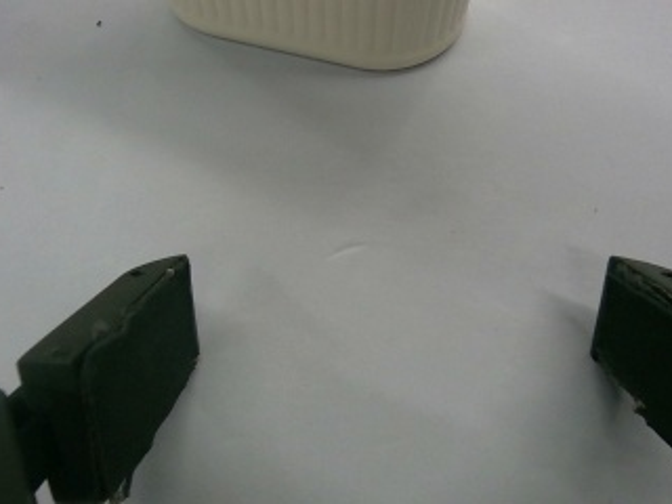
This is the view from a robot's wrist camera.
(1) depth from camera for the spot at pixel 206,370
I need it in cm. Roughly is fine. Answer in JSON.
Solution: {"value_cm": 10}
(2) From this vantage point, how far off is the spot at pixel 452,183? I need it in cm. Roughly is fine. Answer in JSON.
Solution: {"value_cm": 12}
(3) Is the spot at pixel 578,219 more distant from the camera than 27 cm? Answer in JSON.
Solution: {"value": false}
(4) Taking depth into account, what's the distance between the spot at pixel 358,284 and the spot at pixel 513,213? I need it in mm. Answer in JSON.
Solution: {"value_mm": 46}
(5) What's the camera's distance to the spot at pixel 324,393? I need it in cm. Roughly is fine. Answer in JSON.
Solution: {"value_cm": 10}
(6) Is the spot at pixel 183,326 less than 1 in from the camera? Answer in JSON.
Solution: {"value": false}
